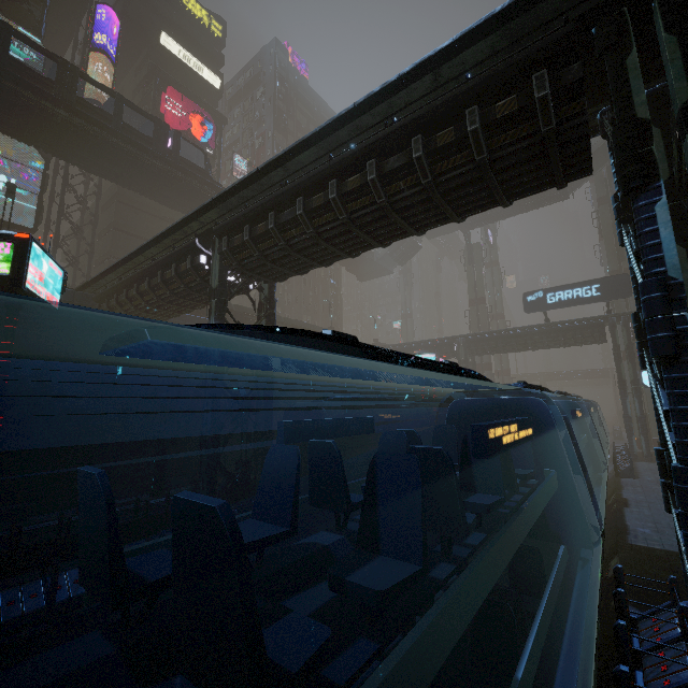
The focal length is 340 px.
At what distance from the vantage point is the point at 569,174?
848 cm

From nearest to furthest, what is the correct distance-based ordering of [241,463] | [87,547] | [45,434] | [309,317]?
[87,547] → [241,463] → [45,434] → [309,317]

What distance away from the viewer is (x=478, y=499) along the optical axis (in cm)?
374

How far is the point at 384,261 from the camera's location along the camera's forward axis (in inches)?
2067

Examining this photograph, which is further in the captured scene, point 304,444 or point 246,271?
point 246,271

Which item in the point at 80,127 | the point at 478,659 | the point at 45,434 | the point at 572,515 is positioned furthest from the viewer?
the point at 80,127

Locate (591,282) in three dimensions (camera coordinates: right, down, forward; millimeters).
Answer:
(20867, -5205, 28969)

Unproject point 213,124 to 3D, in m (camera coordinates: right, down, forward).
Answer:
(-15.77, -26.54, 41.53)

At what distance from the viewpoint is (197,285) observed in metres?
15.6

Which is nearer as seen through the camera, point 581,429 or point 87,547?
point 87,547

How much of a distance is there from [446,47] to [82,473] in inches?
375

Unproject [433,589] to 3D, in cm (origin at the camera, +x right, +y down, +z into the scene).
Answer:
(66, 180, 252)

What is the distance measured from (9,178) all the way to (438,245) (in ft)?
236

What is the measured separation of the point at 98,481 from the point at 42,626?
939 cm

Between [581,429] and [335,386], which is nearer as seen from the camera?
[581,429]

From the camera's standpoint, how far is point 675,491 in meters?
5.35

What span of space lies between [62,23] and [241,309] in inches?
1519

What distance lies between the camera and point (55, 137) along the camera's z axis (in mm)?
23578

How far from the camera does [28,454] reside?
1834 cm

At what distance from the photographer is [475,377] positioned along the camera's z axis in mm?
5422

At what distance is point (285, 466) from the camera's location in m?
3.18

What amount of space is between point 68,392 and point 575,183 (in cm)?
5146

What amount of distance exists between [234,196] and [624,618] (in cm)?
1481
